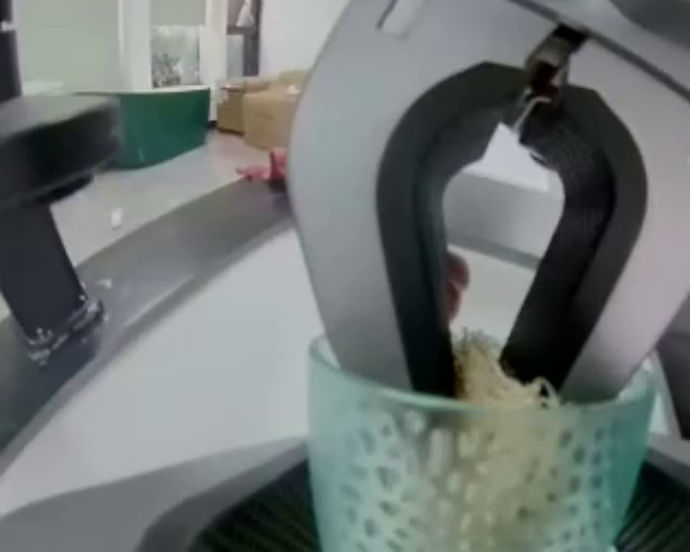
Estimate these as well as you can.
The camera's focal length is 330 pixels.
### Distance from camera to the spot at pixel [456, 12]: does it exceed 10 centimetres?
Nope

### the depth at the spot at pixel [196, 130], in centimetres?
It's 297 centimetres away.

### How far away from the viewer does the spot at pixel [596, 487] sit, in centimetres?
I'd say 3 centimetres.

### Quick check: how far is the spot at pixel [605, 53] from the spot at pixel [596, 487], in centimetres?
Straight line: 9 centimetres.

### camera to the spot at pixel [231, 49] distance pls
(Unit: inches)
Somewhere near 142 inches.

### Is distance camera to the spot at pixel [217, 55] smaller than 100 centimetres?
Nope

